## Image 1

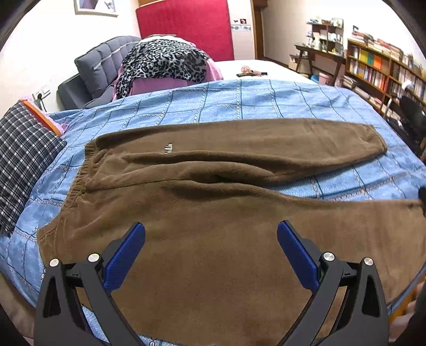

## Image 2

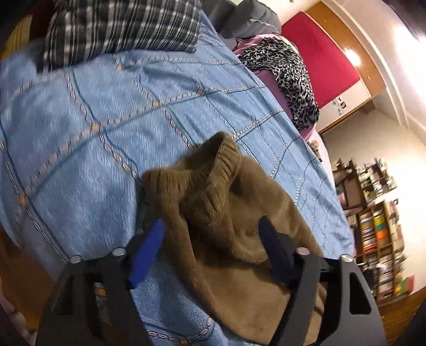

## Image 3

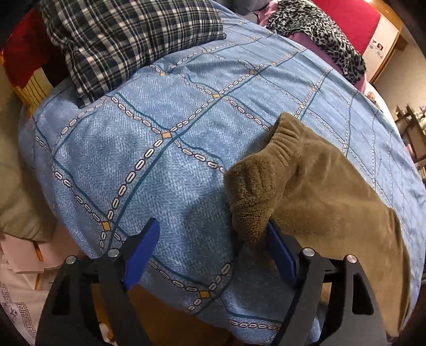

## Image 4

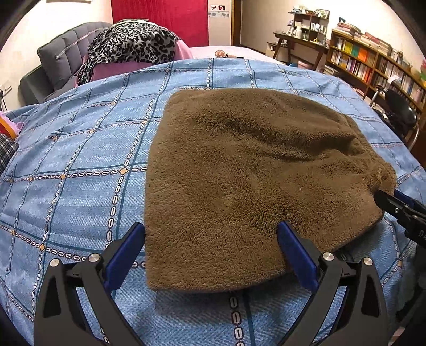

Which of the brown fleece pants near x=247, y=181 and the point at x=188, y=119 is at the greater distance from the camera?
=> The point at x=188, y=119 is further away.
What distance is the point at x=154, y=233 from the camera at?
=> The point at x=154, y=233 sits about 10.9cm away.
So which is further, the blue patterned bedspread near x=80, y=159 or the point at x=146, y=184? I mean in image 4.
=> The blue patterned bedspread near x=80, y=159, I'd say.
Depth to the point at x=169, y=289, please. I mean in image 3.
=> Close to 15.0cm.
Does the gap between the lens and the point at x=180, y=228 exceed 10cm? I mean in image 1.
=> Yes.
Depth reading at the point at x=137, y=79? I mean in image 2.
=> Maybe 24.1cm.
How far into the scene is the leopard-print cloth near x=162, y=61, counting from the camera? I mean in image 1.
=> Approximately 83.6cm.
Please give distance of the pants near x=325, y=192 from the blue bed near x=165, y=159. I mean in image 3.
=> approx 18.9cm
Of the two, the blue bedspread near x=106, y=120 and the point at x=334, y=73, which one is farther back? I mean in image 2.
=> It would be the point at x=334, y=73.
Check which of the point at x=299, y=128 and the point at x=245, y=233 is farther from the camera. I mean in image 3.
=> The point at x=299, y=128, I'd say.
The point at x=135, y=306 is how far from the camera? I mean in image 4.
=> Estimated at 10.7cm.
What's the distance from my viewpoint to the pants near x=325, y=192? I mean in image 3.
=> Depth: 16.2cm.
